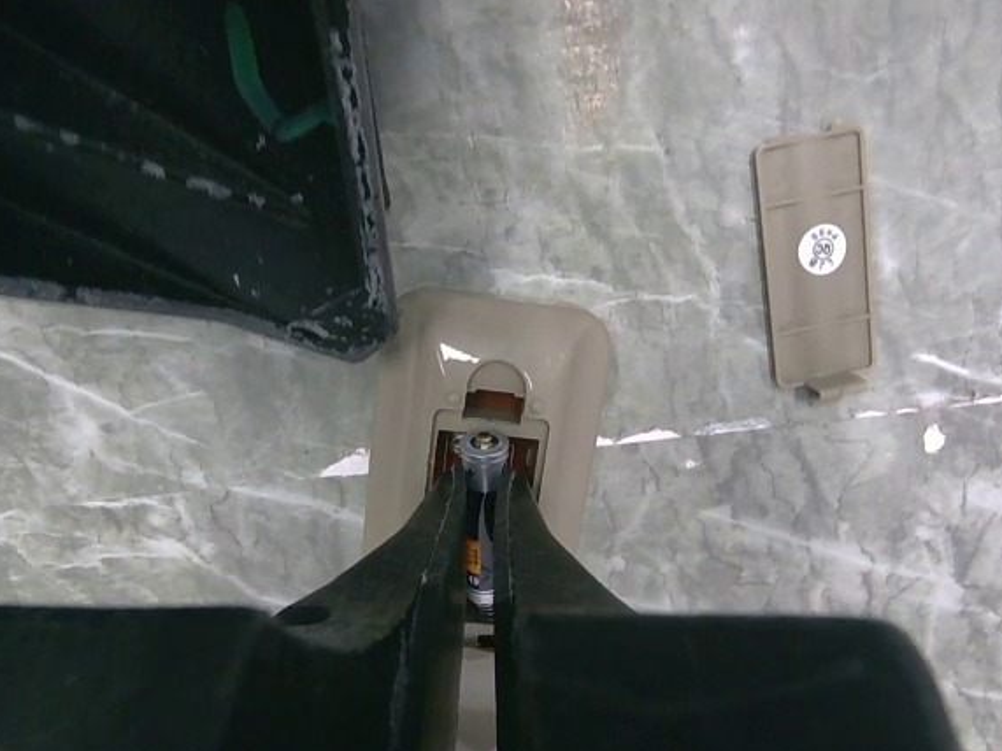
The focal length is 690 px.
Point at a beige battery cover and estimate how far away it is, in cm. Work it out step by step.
Position in the image: (813, 206)
Opposite edges: (808, 136), (825, 398)
Size in pixels = sqrt((825 - 808)^2 + (398 - 136)^2) = 263 px
True size: about 5.8 cm
Distance = focal length * true size / size in pixels = 690 * 5.8 / 263 = 15.2 cm
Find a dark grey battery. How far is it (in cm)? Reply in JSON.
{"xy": [485, 451], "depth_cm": 14.1}
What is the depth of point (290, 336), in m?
0.112
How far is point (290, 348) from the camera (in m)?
0.159
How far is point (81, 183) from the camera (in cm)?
8.0
